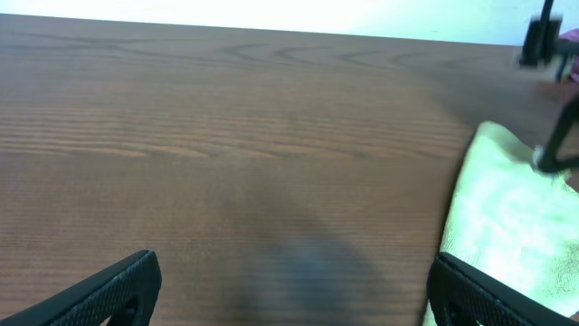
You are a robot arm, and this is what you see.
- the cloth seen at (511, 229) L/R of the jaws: right
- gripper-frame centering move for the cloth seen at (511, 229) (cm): 22 to the right, then 11 down
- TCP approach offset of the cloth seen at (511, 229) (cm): 16
